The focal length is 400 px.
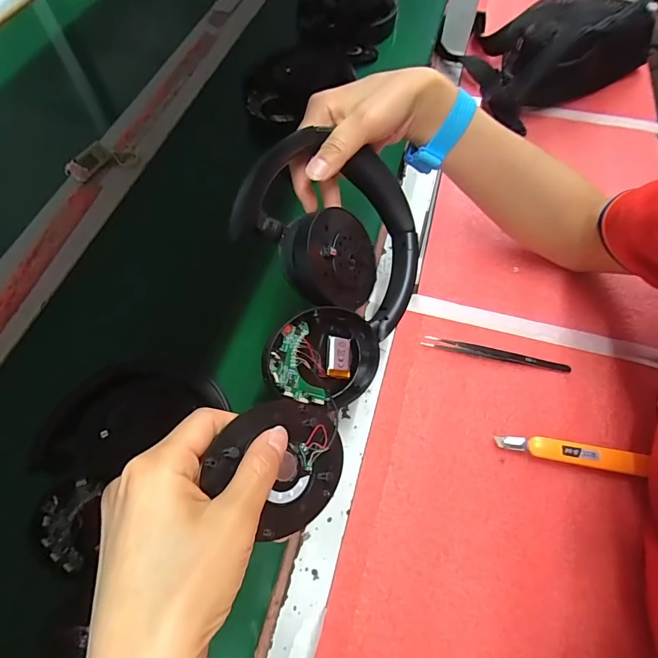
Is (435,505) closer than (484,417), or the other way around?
(435,505)

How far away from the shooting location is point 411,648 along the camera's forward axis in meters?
0.269

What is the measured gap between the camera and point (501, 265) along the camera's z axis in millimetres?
427

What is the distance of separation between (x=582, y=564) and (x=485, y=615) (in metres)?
0.084

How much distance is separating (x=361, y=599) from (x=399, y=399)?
15.6 centimetres

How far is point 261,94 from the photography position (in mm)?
546

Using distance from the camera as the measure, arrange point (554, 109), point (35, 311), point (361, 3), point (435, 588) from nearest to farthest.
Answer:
point (435, 588), point (35, 311), point (554, 109), point (361, 3)

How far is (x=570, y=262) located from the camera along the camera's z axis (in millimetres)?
402

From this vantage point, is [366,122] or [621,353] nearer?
[366,122]

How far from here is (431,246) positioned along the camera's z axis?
0.437 m

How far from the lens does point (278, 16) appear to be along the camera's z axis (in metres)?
0.647

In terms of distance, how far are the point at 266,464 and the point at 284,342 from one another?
0.103m

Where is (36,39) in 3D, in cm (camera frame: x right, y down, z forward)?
(-51.1, -50.5, 73.0)

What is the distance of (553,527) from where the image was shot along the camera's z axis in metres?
0.305

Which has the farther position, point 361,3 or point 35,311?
point 361,3

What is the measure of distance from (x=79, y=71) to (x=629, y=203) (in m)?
0.966

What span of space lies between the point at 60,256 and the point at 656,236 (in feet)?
1.806

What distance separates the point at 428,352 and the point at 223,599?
278 millimetres

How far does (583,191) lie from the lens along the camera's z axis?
1.197 ft

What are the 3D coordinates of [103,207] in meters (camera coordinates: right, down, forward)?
(-0.267, -0.143, 0.486)

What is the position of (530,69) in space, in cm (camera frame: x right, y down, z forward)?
(24.2, -30.9, 49.0)

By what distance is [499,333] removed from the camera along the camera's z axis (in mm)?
390

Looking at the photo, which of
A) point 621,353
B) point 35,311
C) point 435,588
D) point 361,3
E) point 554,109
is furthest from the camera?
point 361,3
